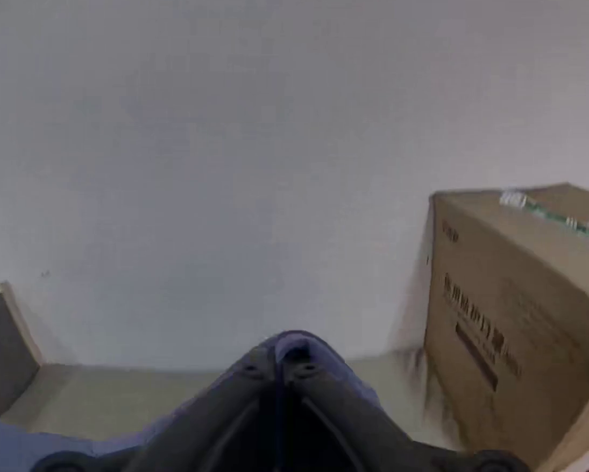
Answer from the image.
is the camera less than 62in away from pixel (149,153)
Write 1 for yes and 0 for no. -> 1
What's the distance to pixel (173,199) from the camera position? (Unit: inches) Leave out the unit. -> 29.7
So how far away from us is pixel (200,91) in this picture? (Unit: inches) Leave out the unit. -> 26.3
